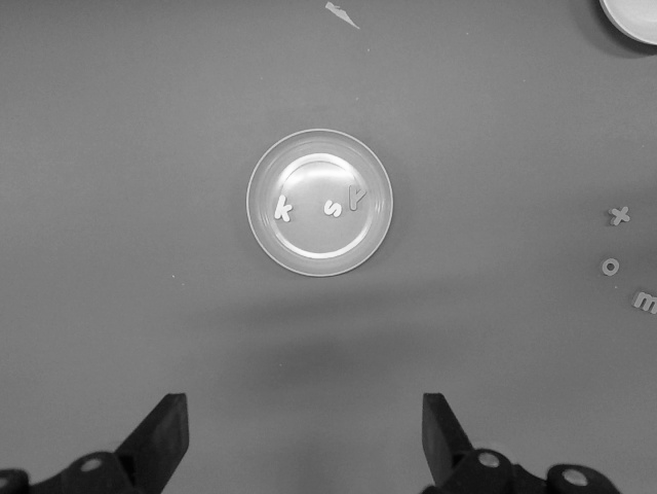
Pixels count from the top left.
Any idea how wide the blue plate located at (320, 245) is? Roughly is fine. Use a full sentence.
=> From the image, the width of the blue plate located at (320, 245) is estimated at 198 millimetres.
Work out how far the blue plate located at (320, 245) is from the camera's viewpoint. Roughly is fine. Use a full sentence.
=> Measured from the camera, the blue plate located at (320, 245) is 560 millimetres away.
